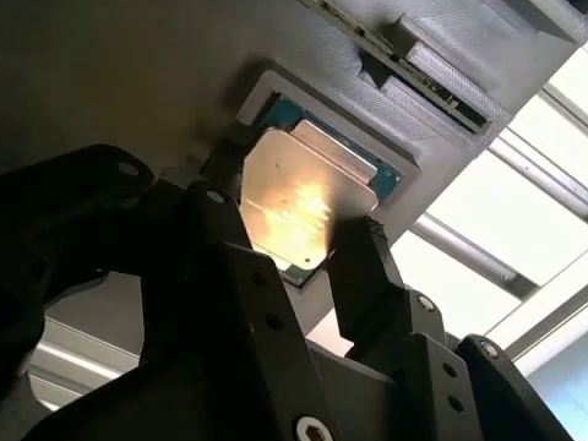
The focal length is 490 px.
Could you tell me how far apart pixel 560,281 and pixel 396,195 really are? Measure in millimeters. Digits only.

93

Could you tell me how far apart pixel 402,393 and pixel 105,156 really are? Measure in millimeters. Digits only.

79

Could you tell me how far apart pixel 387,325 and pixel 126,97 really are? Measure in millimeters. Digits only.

101

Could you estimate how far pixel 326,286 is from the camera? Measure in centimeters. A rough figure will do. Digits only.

18

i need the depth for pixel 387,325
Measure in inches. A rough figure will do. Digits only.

5

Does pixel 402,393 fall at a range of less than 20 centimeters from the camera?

yes

